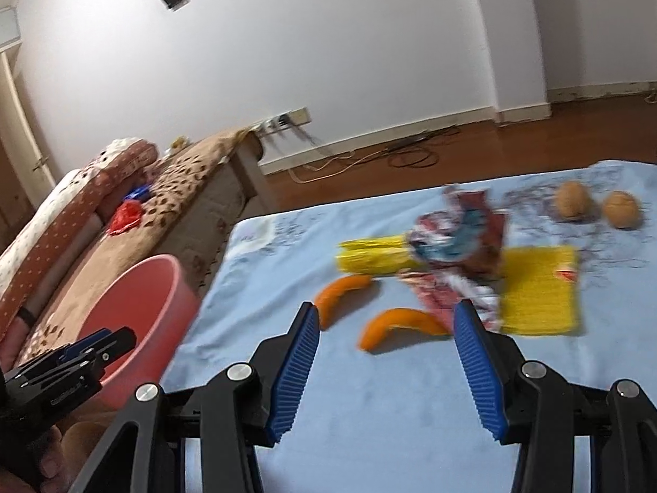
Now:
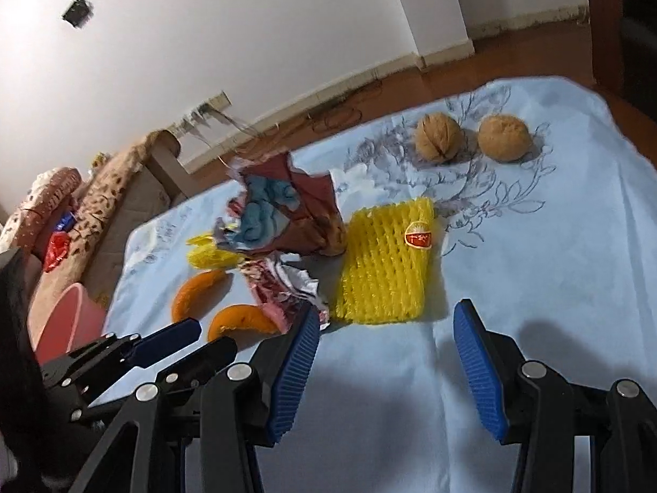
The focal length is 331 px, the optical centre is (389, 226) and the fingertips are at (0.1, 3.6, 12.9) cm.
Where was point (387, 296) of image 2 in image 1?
[546, 314]
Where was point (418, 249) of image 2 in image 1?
[570, 283]
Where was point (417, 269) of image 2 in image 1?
[569, 297]
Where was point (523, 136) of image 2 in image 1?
[634, 211]
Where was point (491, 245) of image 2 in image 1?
[614, 288]
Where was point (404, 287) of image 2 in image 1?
[558, 309]
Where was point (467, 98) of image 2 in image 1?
[591, 171]
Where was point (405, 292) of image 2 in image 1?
[559, 312]
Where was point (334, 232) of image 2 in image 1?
[499, 261]
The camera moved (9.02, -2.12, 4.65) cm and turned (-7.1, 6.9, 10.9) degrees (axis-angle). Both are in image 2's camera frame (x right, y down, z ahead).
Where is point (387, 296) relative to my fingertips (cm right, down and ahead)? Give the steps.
Same point in image 1: (546, 314)
Lens distortion: too large to triangulate
Depth by eye ≈ 17.0 cm
Right of the camera = (x − centre x) × depth ÷ focal length = (387 − 389) × 17.0 ÷ 331 = -0.1 cm
Down from the camera = (y − centre y) × depth ÷ focal length = (296 − 226) × 17.0 ÷ 331 = 3.6 cm
From the fingertips = (right, down, depth) − fingertips = (-0.1, 3.6, 17.0) − (0.1, 3.6, 12.9) = (-0.2, 0.0, 4.1) cm
Between the fingers? no
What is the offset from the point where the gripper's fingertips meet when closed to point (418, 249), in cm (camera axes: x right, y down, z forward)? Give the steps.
Same point in image 1: (570, 283)
Lens distortion: too large to triangulate
Depth by eye ≈ 18.0 cm
Right of the camera = (x − centre x) × depth ÷ focal length = (418 − 389) × 18.0 ÷ 331 = 1.6 cm
Down from the camera = (y − centre y) × depth ÷ focal length = (249 − 226) × 18.0 ÷ 331 = 1.3 cm
From the fingertips = (right, down, depth) − fingertips = (1.6, 1.3, 18.0) − (0.1, 3.6, 12.9) = (1.5, -2.3, 5.1) cm
Between the fingers? no
